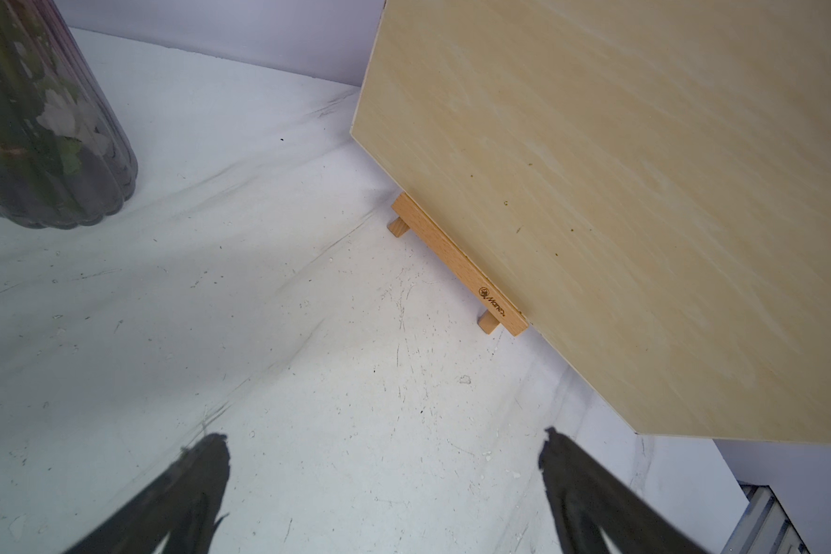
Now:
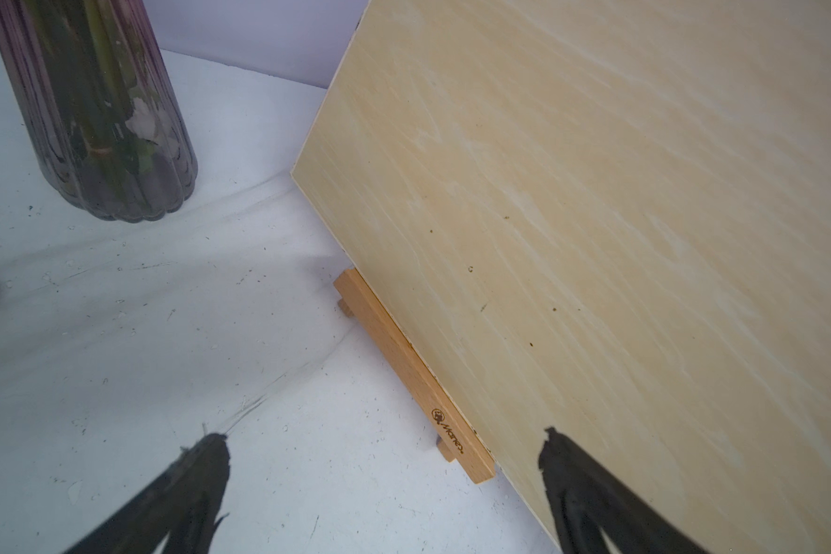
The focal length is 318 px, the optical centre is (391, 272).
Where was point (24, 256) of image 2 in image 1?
out of view
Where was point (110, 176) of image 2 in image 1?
[29, 180]
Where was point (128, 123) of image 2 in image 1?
[40, 119]
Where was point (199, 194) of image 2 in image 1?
[143, 193]
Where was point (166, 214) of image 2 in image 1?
[104, 217]
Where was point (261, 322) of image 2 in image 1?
[220, 326]
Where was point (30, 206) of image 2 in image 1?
out of view
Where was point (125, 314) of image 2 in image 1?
[65, 330]
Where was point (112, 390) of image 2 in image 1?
[54, 413]
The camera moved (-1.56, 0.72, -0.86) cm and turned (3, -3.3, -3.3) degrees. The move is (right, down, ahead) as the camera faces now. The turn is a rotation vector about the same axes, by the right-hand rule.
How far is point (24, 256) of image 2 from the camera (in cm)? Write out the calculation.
Match in image 1: out of view, so can't triangulate
Estimated depth ≈ 23.3 cm
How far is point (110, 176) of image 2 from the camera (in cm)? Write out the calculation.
Match in image 1: (29, 180)
Lens distortion: small
Without the rotation = (29, 180) rotated by (-3, 3.3, 3.3) degrees = (78, 184)
Disparity in x = 78 - 110 = -32 px
Pixels from centre = 78 - 391 = -313 px
Depth = (focal length * move right - pixels from centre * move ahead) / disparity = (318 * (-1.56) - (-313) * (-0.86)) / (-32) = (-496.08 - 269.18) / (-32) = -765.26 / (-32) = 23.9 cm
